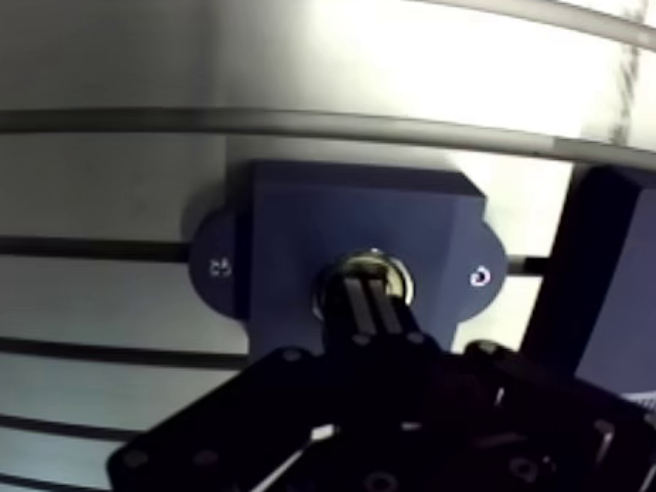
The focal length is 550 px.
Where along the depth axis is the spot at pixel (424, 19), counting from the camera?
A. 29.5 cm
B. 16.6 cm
B. 16.6 cm
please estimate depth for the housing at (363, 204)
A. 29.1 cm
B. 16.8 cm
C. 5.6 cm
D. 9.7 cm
B. 16.8 cm
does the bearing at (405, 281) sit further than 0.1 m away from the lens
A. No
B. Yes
B. Yes
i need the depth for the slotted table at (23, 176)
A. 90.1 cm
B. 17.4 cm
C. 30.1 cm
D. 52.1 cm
B. 17.4 cm
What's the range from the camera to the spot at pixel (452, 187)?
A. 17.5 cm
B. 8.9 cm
A. 17.5 cm
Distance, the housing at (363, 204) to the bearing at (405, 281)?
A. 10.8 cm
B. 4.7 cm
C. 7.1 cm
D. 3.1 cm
D. 3.1 cm
